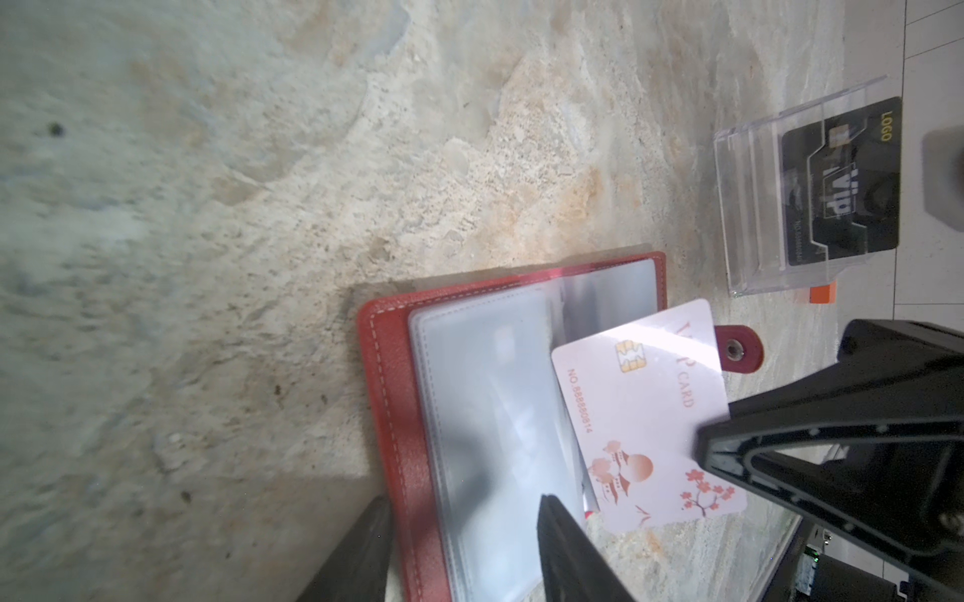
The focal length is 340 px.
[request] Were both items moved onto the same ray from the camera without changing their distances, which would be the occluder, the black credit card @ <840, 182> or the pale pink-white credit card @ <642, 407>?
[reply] the pale pink-white credit card
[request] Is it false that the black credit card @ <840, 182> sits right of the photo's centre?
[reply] no
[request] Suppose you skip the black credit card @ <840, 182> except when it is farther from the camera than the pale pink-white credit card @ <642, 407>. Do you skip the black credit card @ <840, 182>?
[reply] no
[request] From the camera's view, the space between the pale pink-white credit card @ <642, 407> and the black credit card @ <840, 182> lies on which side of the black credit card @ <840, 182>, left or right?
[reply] left
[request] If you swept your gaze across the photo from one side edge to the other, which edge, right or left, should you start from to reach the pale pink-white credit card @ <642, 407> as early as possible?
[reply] right
